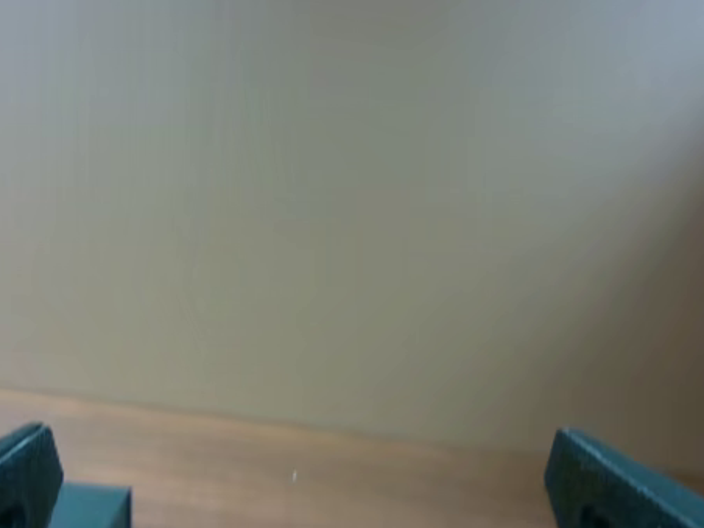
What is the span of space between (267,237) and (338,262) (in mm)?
94

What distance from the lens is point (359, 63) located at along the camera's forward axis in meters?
0.58

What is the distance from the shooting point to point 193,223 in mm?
621

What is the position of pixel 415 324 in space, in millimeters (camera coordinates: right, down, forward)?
(77, 76, 640)

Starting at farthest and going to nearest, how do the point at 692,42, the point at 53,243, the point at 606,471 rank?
the point at 53,243
the point at 692,42
the point at 606,471

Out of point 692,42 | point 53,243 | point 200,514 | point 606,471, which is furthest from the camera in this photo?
point 53,243

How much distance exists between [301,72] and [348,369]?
1.210ft

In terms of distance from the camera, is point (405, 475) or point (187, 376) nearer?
point (405, 475)

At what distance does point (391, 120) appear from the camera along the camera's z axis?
58.9 cm

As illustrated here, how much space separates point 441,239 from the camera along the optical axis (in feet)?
2.03

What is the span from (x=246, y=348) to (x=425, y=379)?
0.767 ft

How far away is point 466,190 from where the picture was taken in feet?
1.99

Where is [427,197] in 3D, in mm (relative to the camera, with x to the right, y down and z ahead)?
(87, -79, 607)

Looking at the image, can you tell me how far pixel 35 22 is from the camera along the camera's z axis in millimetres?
573

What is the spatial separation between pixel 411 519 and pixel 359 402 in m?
0.17

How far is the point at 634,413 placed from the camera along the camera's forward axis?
0.65 meters

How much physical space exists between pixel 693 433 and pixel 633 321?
0.16 metres

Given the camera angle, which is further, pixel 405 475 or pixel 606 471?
pixel 405 475

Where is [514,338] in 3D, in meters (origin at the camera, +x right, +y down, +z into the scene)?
(0.198, 0.092, 0.639)

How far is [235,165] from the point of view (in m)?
0.60

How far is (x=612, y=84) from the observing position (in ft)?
1.89

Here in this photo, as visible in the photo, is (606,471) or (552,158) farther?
(552,158)

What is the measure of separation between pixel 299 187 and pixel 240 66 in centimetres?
15.7
